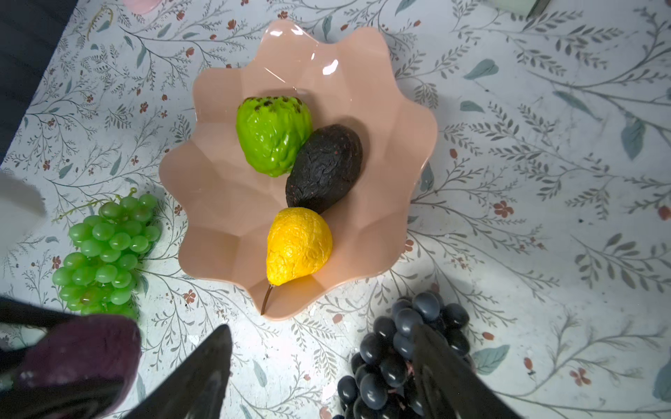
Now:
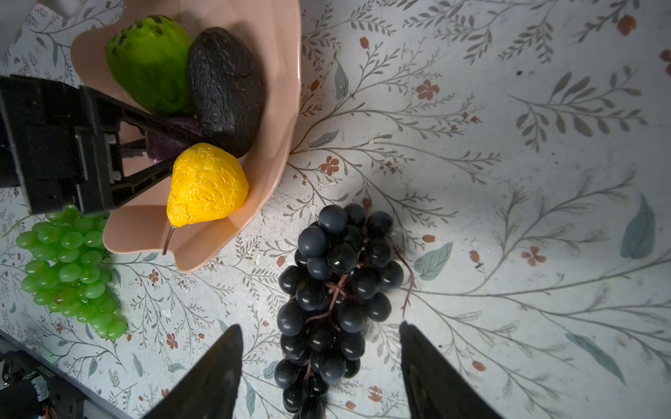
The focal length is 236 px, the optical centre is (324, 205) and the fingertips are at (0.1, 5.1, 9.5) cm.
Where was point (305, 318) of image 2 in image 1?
[387, 392]
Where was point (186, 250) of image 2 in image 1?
[272, 301]
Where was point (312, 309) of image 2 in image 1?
[397, 386]
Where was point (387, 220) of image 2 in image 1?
[465, 314]
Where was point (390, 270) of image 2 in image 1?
[462, 362]
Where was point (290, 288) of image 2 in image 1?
[372, 358]
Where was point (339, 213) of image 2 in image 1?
[435, 302]
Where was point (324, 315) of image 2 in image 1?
[394, 390]
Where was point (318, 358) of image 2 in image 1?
out of view
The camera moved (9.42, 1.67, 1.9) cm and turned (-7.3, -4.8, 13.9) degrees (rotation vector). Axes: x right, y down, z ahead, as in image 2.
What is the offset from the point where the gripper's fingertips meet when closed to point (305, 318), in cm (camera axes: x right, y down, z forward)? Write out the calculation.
Same point in image 1: (387, 392)
Lens distortion: small
With the camera's turn undone = (387, 392) rotated by (7.3, 4.8, -13.9) degrees = (440, 331)
Disparity in x = 440 - 305 = 135 px
Pixels from centre = 440 - 324 = 116 px
Depth = (focal length × move right - pixels from centre × move ahead) / disparity = (236 × 9.42 - 116 × 1.9) / 135 = (2223.12 - 220.4) / 135 = 2002.72 / 135 = 14.8 cm
Right of the camera ≈ -1.2 cm
Down from the camera ≈ 6.6 cm
From the fingertips = (right, down, depth) - fingertips = (-1.2, 6.6, 14.8) - (0.1, 5.1, 9.5) = (-1.3, 1.5, 5.3) cm
Would closing now pinch that exact spot? no
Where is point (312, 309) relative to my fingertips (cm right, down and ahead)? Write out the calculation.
Same point in image 1: (397, 386)
Lens distortion: small
With the camera's turn undone = (397, 386) rotated by (7.3, 4.8, -13.9) degrees = (449, 325)
Disparity in x = 449 - 312 = 137 px
Pixels from centre = 449 - 324 = 125 px
Depth = (focal length × move right - pixels from centre × move ahead) / disparity = (236 × 9.42 - 125 × 1.9) / 137 = (2223.12 - 237.5) / 137 = 1985.62 / 137 = 14.5 cm
Right of the camera ≈ -0.7 cm
Down from the camera ≈ 6.0 cm
From the fingertips = (right, down, depth) - fingertips = (-0.7, 6.0, 14.5) - (0.1, 5.1, 9.5) = (-0.8, 0.9, 5.0) cm
Would closing now pinch that exact spot? no
